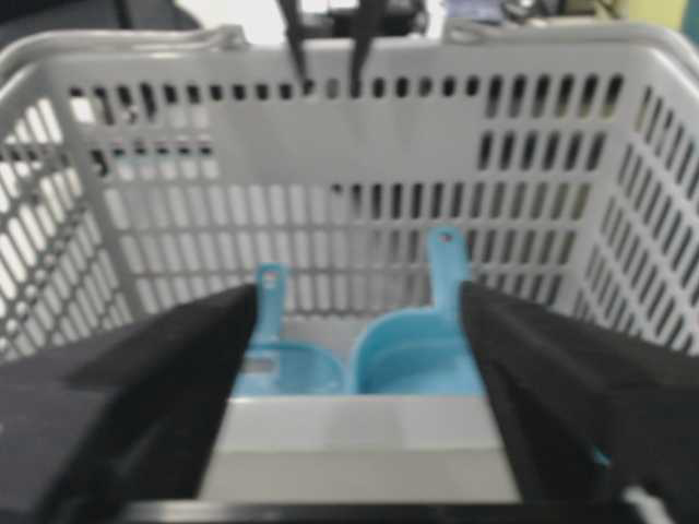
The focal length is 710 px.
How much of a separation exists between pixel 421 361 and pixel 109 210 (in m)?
0.269

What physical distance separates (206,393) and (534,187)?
45.0cm

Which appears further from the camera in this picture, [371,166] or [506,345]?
[371,166]

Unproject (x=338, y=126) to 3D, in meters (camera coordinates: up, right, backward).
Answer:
(0.106, -0.005, -0.514)

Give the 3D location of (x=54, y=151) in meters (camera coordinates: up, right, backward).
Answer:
(0.085, -0.205, -0.498)

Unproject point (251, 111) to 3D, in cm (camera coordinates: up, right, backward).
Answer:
(11.5, -6.7, -51.0)

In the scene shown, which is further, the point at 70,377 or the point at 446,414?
the point at 446,414

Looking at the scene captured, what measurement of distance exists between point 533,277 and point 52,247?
14.58 inches

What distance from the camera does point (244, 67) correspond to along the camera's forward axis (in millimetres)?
483

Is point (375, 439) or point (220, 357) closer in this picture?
point (220, 357)

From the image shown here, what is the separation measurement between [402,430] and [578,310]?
391mm

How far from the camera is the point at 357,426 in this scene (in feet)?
0.775

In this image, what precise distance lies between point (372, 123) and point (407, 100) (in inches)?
1.19

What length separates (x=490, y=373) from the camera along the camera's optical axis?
0.135 meters

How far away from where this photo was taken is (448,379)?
491mm

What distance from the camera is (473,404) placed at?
240mm

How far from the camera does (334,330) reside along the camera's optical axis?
0.576m

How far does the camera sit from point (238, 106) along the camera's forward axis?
50.8 centimetres

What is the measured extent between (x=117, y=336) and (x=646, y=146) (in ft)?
1.467

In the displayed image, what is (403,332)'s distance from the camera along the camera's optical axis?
49.0cm

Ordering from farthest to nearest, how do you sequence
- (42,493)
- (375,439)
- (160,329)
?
1. (375,439)
2. (160,329)
3. (42,493)

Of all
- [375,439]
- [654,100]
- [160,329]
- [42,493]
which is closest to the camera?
[42,493]

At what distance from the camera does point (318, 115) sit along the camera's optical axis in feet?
1.671
